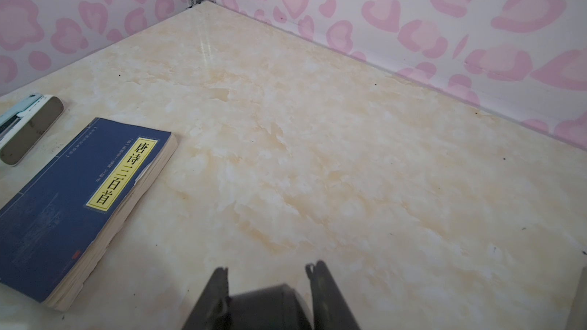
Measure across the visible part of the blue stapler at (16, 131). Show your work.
True size ≈ 5.5 cm
Edge pixels: (2, 114), (30, 148)
Size in pixels = √((30 - 2)² + (148 - 114)²) = 44 px
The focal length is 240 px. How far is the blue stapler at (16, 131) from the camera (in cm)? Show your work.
Depth = focal length · true size / size in pixels = 240 · 5.5 / 44 = 30.0 cm
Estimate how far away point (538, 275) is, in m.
0.231
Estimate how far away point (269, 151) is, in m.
0.318
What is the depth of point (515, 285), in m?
0.225
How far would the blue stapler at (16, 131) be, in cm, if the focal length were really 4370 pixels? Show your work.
Depth = focal length · true size / size in pixels = 4370 · 5.5 / 44 = 546.2 cm
